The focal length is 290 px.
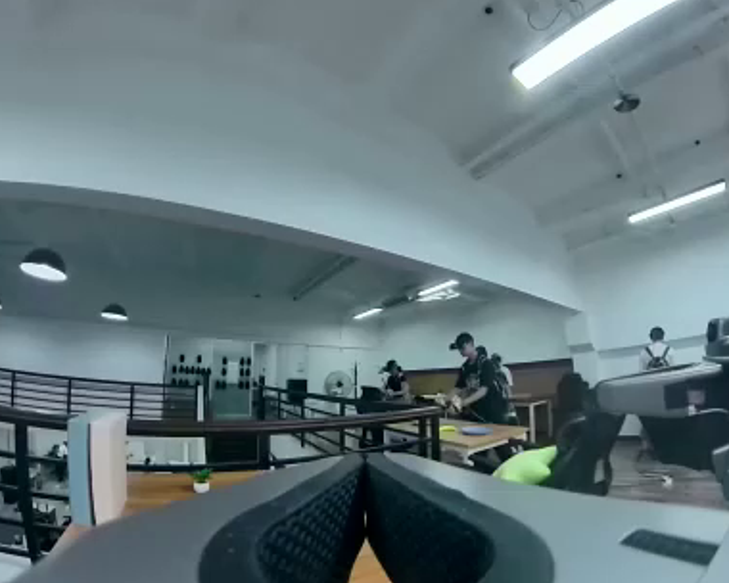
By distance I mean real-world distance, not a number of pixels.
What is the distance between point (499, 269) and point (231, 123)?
2718 millimetres

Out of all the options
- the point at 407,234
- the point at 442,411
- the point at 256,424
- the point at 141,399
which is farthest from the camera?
the point at 141,399

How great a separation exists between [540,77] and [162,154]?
7.385 ft

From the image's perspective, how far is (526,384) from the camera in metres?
4.67

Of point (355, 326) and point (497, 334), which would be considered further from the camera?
point (355, 326)

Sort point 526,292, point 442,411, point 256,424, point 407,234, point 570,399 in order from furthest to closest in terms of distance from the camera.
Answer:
point 570,399 → point 526,292 → point 407,234 → point 442,411 → point 256,424

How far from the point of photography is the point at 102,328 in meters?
4.56

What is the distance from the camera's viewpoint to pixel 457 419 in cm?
269.7

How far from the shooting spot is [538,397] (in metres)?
4.45

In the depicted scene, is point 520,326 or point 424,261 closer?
point 424,261

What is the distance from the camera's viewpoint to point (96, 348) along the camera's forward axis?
4427 mm

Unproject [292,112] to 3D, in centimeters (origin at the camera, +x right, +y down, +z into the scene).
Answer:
(-53.6, -137.1, 200.0)

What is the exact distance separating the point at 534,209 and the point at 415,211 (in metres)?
2.43

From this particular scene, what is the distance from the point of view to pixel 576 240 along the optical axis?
415.3 cm

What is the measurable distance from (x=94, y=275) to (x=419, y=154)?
19.300 ft

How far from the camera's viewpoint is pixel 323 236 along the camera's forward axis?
6.112 feet

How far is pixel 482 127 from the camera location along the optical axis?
2.67 m

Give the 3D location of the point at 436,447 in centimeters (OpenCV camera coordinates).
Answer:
(54.2, 115.8, 194.5)

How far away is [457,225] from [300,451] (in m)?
3.68

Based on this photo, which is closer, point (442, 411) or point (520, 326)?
point (442, 411)

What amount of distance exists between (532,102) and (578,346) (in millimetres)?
3735

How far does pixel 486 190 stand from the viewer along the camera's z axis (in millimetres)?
3172

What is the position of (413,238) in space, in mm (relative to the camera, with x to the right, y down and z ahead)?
(390, -424, 2293)
